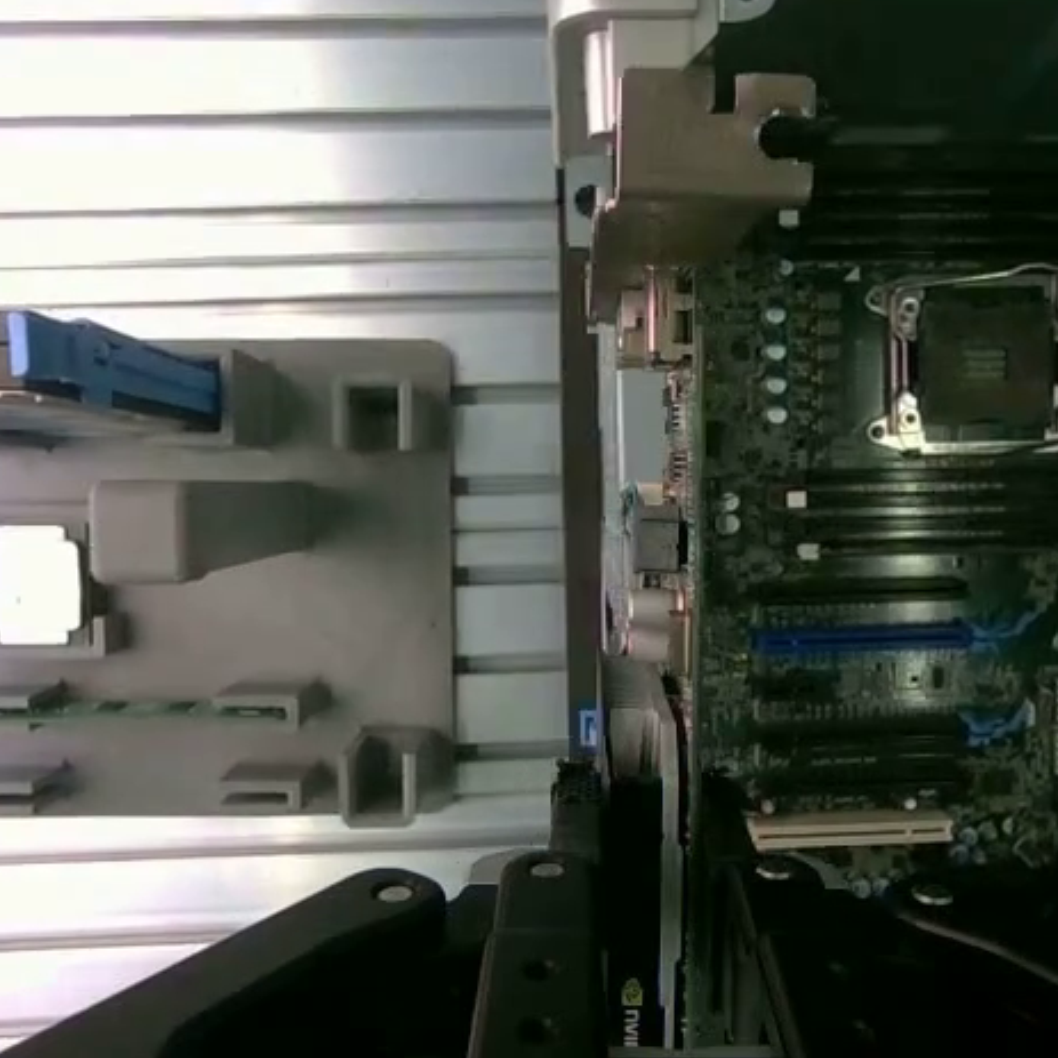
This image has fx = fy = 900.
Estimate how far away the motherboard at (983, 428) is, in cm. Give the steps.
True span ≈ 30.0 cm
Opposite edges: (983, 161), (983, 862)
Span in the image = 862 − 161 = 701 px
Depth = focal length × true span / span in the image = 900 × 30.0 / 701 = 38.5 cm
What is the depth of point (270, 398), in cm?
38.6
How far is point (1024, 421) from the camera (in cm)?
38.3
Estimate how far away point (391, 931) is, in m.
0.092
